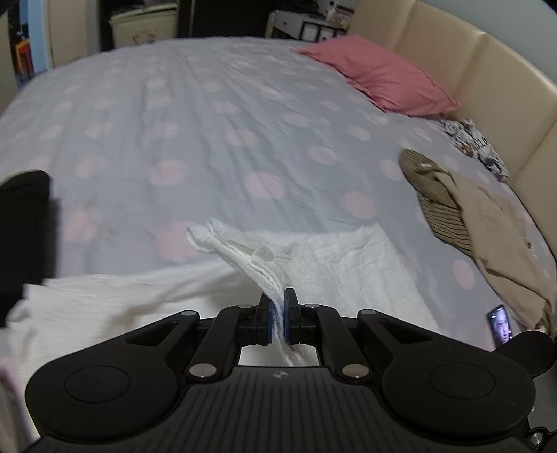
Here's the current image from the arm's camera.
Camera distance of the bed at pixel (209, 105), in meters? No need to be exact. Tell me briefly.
The z-distance from the camera to the bed at pixel (209, 105) is 0.59 meters.

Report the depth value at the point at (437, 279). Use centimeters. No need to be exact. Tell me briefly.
In this image, the depth of the point at (437, 279) is roughly 41 centimeters.

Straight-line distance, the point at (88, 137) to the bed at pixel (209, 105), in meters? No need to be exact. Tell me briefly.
The straight-line distance between the point at (88, 137) and the bed at pixel (209, 105) is 0.31 meters.

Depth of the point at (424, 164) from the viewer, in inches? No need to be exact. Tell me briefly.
Measured from the camera, the point at (424, 164) is 23 inches away.

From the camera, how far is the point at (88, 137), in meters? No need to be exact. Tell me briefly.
The range from the camera to the point at (88, 137) is 0.45 meters.

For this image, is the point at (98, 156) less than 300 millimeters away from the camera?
Nope

